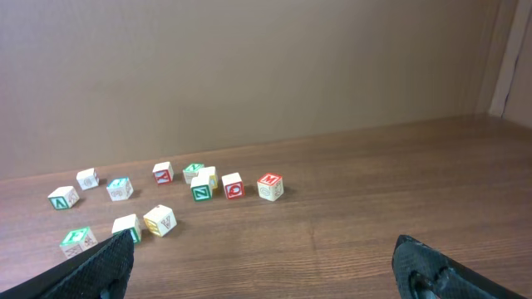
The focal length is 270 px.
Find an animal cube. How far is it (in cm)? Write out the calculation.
Position in the image: (160, 218)
Opposite edges: (148, 229), (172, 211)
Size in pixels = sqrt((172 - 148)**2 + (229 - 211)**2) = 30 px
Physical size ~ 4.3 cm
Distance from the camera = focal length * physical size / size in pixels = 270 * 4.3 / 30 = 38.7 cm
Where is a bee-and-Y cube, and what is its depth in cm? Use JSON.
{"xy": [80, 239], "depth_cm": 36.0}
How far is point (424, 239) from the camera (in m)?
0.321
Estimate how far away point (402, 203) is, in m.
0.384
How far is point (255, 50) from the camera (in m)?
0.554
